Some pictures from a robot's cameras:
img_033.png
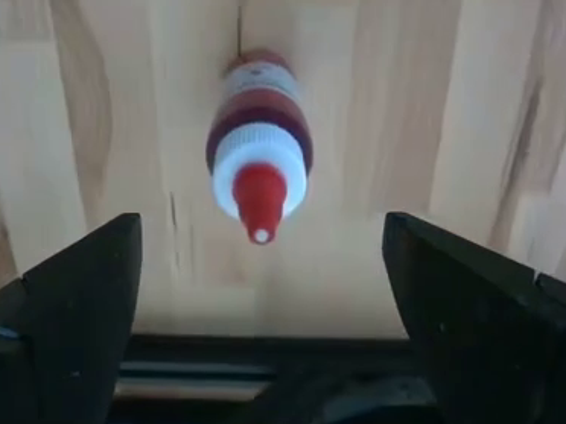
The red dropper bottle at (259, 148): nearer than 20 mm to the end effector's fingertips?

no

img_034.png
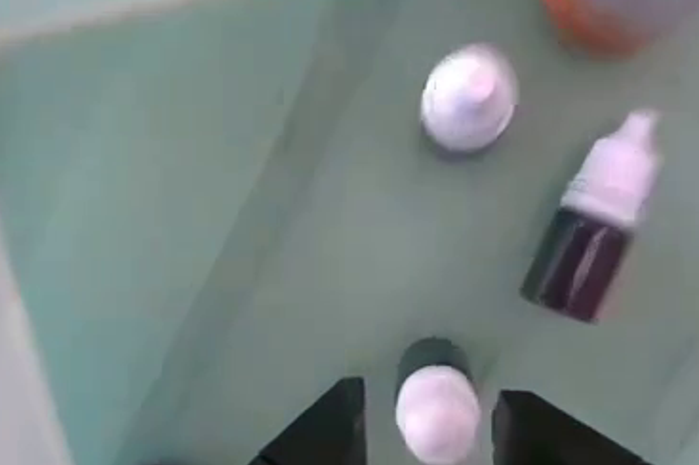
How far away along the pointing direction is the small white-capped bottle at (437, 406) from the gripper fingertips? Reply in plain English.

11 mm.

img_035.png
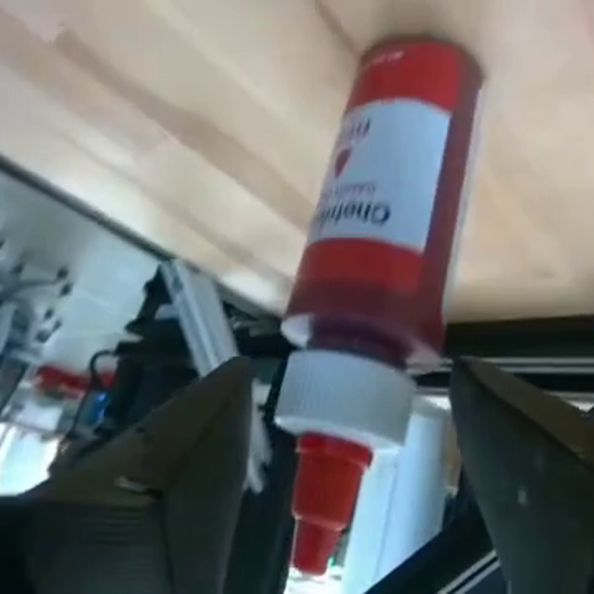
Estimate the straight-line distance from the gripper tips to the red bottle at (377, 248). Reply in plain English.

That's about 28 mm.

